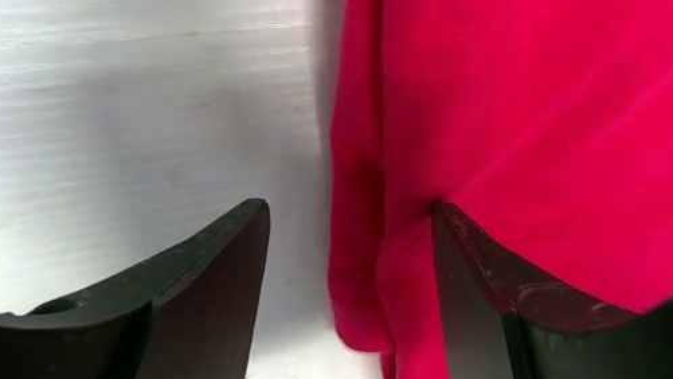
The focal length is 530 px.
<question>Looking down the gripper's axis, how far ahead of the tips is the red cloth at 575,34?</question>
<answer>0.036m forward.</answer>
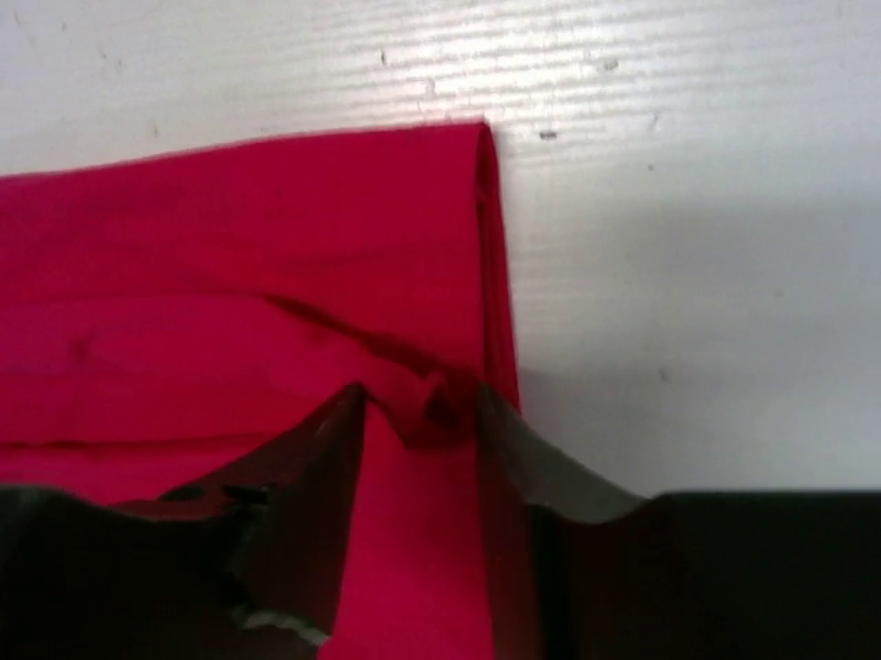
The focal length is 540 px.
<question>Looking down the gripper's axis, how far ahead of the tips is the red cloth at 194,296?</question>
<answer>0.045m forward.</answer>
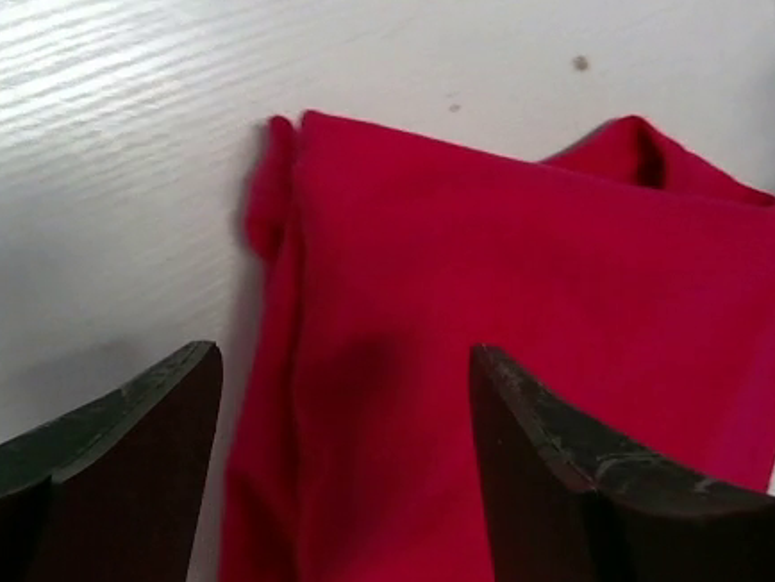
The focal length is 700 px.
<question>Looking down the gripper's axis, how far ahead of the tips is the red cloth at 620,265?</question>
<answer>0.064m forward.</answer>
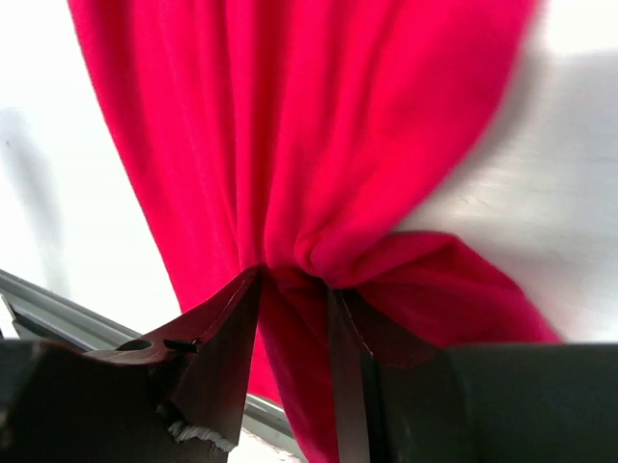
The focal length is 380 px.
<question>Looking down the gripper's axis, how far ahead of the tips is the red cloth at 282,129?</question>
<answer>0.021m forward.</answer>
